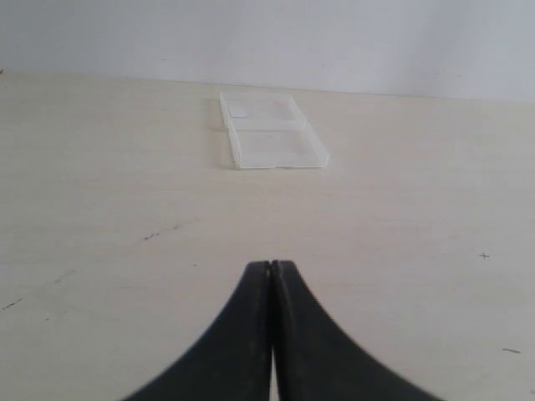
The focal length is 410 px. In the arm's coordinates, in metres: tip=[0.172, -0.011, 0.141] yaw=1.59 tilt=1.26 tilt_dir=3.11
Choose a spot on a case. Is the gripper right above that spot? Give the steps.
Case: pixel (270, 142)
Going straight down, the gripper lands: below the picture
Gap right in the picture ≈ 0.032 m
Gap up in the picture ≈ 0.369 m
Picture right, in the arm's axes = (cos(yaw), sin(yaw)) = (cos(1.59), sin(1.59)) = (-0.019, 1.000)
Picture up, in the arm's axes = (-sin(yaw), cos(yaw)) = (-1.000, -0.019)
Move = gap right * picture right + gap up * picture up = 0.032 * (-0.019, 1.000) + 0.369 * (-1.000, -0.019) = (-0.370, 0.025) m
Target = tip + move = (0.172, -0.011) + (-0.370, 0.025) = (-0.198, 0.014) m
Distance to move = sqrt((-0.370)^2 + 0.025^2) = 0.371 m
Lined up (within 0.02 m)? 0.371 >= 0.02, so no
